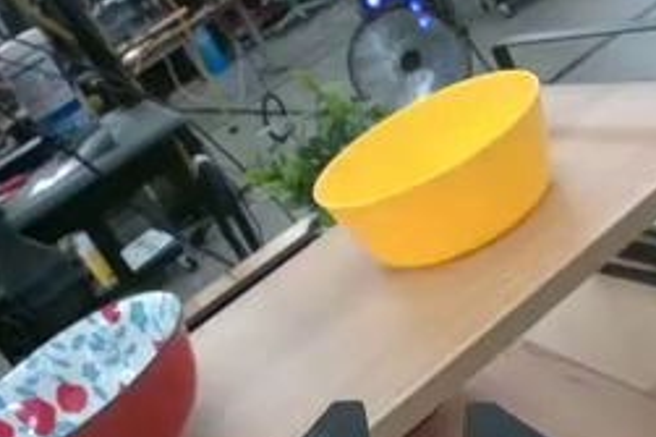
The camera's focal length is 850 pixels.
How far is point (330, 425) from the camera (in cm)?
9.8
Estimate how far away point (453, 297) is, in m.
0.368
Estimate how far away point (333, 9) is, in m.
4.443
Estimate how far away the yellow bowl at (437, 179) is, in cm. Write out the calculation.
Physical span ≈ 10.3 cm
Edges: (346, 226), (545, 126)
Span in the image = √((545 - 346)² + (226 - 126)²) = 223 px
Distance = focal length × physical span / span in the image = 850 × 10.3 / 223 = 39.3 cm
